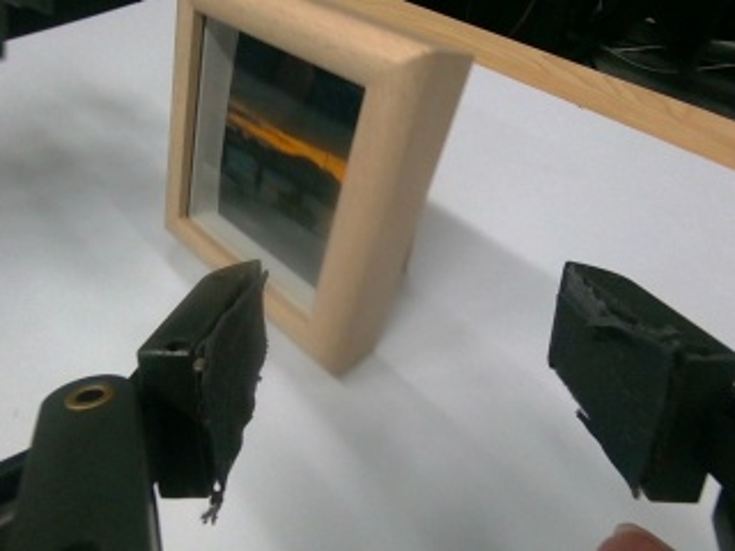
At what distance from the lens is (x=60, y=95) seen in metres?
0.36

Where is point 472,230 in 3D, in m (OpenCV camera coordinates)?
(0.054, -0.023, 0.260)

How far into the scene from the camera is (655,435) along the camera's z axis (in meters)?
0.07

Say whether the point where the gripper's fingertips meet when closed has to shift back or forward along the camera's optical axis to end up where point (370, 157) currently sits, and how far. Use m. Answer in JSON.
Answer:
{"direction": "forward", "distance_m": 0.041}

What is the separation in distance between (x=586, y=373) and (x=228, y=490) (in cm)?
13.9

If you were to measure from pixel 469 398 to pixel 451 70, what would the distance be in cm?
12.1

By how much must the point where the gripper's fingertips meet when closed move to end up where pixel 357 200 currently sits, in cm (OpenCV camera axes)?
(-1.0, -3.1, 4.9)

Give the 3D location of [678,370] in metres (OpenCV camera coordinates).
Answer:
(0.041, 0.013, 0.067)

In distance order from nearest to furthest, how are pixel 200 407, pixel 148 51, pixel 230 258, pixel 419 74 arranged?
pixel 200 407 → pixel 419 74 → pixel 230 258 → pixel 148 51

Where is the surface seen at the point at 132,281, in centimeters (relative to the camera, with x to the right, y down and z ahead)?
(-11.4, 0.3, 23.9)

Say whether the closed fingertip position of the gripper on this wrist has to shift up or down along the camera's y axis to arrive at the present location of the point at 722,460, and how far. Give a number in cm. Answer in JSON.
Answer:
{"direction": "down", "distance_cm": 1.7}

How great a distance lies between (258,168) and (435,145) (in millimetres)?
79

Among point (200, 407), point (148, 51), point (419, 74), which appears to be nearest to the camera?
point (200, 407)

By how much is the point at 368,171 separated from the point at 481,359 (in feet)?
0.32

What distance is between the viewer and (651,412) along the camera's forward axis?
7.0 cm

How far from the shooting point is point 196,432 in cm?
6.9

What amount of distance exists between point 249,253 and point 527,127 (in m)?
0.21

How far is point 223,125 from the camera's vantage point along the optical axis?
207 mm

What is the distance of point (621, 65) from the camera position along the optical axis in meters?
1.65

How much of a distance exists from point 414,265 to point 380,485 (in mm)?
107

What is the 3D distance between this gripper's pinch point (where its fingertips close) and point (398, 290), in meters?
0.12

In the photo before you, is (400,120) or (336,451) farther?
(336,451)

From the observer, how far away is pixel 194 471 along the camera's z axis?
7.0 centimetres

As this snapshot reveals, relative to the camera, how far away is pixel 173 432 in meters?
0.07

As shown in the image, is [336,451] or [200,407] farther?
[336,451]

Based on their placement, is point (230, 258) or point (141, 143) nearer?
point (230, 258)

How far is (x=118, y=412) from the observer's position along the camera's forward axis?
0.206 ft
